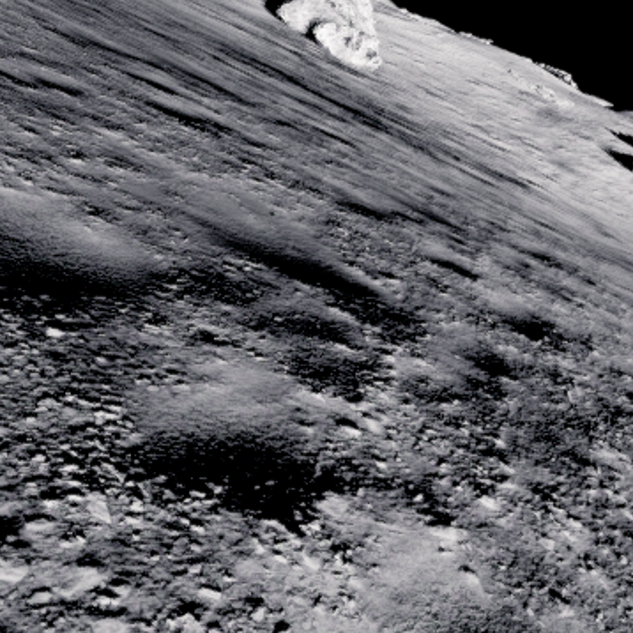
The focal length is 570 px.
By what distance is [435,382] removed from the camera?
3236 millimetres

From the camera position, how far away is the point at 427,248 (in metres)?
5.85

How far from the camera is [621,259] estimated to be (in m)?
13.7

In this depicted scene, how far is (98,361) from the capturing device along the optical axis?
2.16 m

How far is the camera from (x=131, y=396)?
2.09m

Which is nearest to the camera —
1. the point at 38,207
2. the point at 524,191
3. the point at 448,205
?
the point at 38,207

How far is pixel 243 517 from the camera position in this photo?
1871 mm

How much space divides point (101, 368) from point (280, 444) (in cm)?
69

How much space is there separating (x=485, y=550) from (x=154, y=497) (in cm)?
123

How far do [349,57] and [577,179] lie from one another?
13797mm

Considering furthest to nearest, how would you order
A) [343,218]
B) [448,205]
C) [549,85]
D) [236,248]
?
1. [549,85]
2. [448,205]
3. [343,218]
4. [236,248]

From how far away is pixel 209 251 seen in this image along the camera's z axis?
3.36 meters

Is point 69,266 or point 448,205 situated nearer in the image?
point 69,266

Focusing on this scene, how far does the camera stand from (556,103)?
4039 cm

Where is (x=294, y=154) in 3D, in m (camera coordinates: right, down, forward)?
(-0.26, -2.02, 6.83)

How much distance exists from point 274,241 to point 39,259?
1.73 m

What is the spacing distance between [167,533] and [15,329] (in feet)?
3.03

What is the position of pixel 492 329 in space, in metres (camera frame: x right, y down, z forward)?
(1.43, 0.09, 4.53)

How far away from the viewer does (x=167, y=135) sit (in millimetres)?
5023

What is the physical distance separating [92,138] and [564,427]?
373 centimetres

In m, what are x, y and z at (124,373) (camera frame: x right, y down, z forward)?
(-0.67, 0.18, 2.17)

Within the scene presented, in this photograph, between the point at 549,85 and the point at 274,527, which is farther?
the point at 549,85
